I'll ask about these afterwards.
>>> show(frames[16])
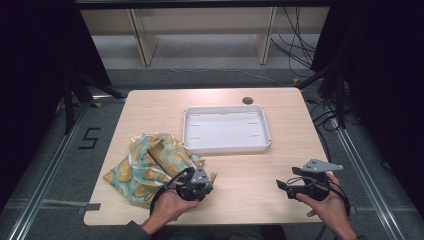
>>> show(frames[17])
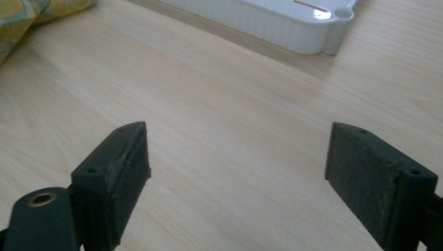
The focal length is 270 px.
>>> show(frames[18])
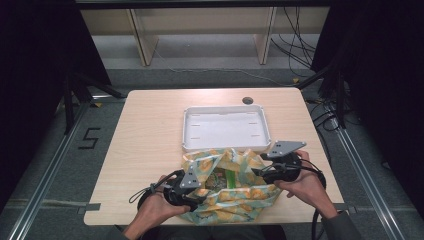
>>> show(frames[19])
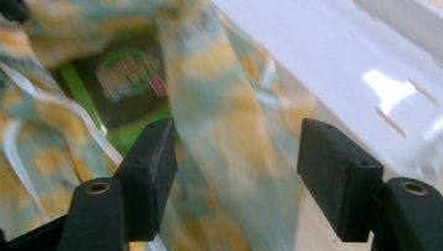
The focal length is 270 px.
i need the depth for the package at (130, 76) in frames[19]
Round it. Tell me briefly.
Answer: Approximately 24 centimeters.
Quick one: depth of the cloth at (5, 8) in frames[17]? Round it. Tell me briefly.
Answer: I'd say 22 centimeters.
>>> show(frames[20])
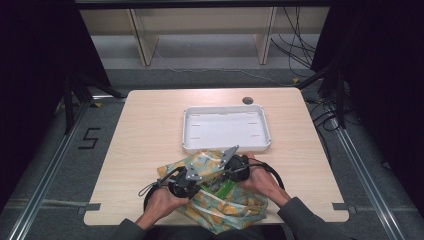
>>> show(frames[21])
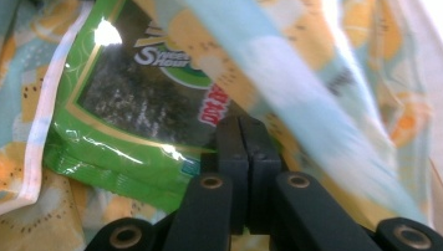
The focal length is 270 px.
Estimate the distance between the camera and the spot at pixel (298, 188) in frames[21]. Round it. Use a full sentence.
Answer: The spot at pixel (298, 188) in frames[21] sits about 7 centimeters away.
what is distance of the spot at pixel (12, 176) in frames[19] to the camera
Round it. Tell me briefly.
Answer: It's about 17 centimeters away.
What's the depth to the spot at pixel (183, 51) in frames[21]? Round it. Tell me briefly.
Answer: Depth: 12 centimeters.
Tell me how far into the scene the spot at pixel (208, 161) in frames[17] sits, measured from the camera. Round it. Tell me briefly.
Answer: That's 19 centimeters.
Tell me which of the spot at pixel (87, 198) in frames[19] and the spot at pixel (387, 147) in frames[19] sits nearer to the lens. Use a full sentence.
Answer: It looks like the spot at pixel (87, 198) in frames[19] is nearer.
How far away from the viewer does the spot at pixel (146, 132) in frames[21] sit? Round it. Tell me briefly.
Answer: It's 12 centimeters away.
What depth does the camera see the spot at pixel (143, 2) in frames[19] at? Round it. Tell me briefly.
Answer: I'd say 21 centimeters.
